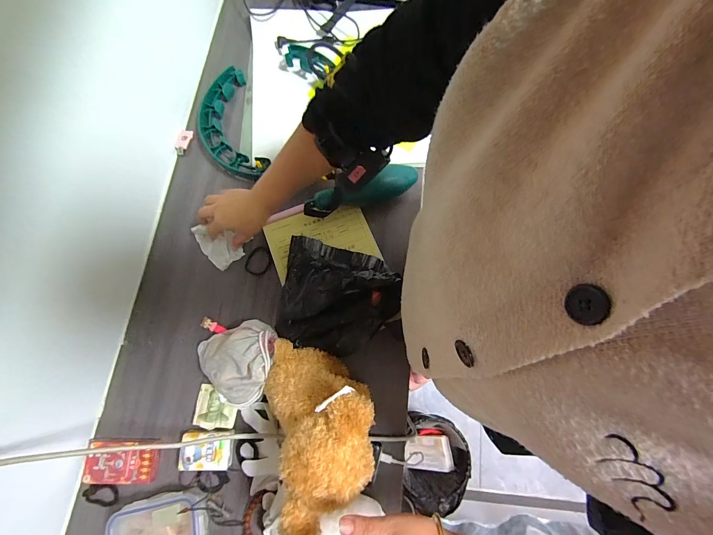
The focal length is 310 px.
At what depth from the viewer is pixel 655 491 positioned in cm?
16.2

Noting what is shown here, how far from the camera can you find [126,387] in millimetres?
541

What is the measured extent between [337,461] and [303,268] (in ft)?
1.00

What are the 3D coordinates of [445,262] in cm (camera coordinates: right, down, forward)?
(6.3, -0.4, 22.3)

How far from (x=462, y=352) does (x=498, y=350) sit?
0.03 meters

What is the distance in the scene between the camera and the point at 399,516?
30.0cm

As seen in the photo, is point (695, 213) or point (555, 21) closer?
point (695, 213)

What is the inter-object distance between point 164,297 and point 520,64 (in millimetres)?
626

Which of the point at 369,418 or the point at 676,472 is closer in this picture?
the point at 676,472

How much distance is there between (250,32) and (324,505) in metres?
0.94

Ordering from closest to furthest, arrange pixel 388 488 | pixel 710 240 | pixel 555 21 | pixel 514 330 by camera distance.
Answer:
pixel 710 240
pixel 555 21
pixel 514 330
pixel 388 488

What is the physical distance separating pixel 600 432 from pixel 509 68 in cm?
20.5

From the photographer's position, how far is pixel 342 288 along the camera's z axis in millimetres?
523

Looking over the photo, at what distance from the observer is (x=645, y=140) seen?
0.404 feet

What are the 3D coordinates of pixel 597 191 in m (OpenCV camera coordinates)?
(0.106, -0.033, 0.137)

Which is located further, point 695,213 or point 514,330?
point 514,330

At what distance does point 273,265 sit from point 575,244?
0.51 m

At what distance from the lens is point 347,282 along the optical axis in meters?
0.52

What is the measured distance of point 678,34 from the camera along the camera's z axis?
10.6 centimetres

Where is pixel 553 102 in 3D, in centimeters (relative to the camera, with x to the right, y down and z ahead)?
(9.6, -8.1, 15.2)

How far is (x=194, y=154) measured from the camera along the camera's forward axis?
2.125 feet

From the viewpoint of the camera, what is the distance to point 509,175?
0.577 feet

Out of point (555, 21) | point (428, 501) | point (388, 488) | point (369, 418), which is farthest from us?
point (428, 501)
